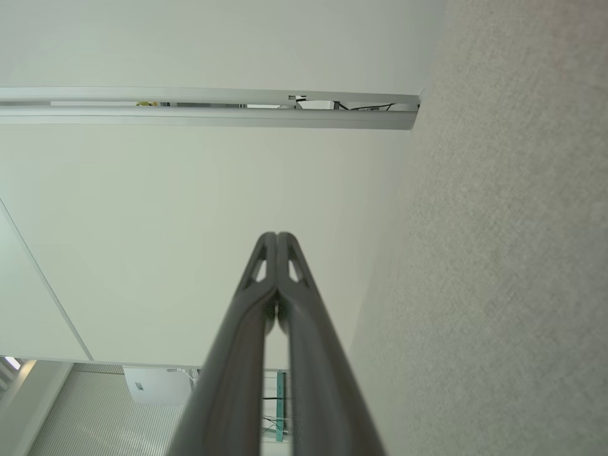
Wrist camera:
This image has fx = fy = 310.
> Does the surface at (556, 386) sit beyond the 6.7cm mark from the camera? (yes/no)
yes
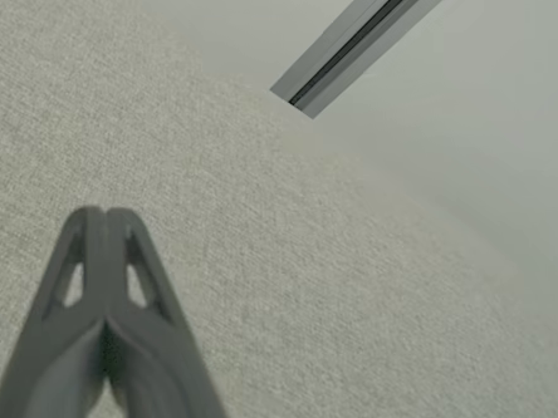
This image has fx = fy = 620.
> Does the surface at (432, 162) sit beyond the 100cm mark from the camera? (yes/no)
no
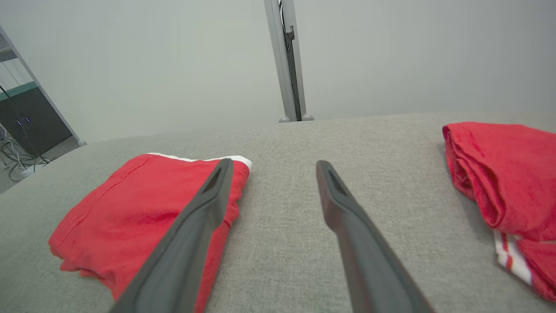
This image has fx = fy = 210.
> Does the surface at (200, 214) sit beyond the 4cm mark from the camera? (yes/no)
yes
